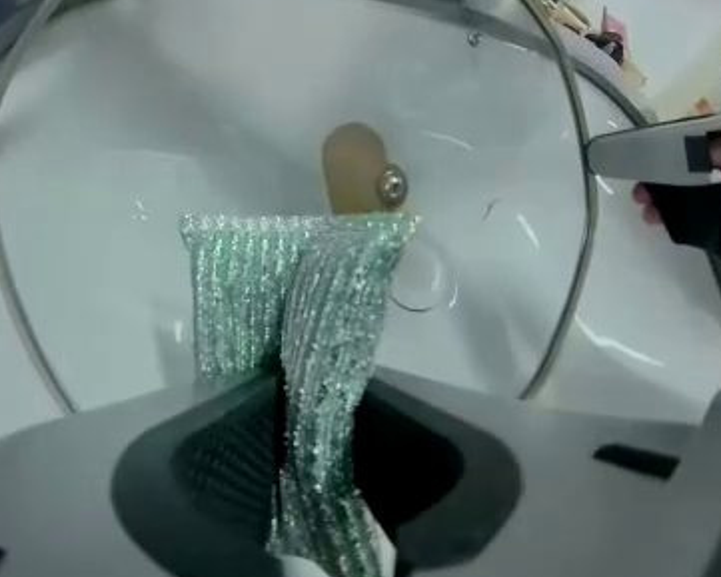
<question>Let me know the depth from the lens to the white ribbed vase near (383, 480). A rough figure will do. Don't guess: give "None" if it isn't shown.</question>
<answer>None</answer>
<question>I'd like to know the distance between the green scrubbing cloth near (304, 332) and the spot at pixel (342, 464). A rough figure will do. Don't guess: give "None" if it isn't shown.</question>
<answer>About 5 centimeters apart.</answer>
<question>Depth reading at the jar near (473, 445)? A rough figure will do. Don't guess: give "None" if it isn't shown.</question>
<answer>None</answer>
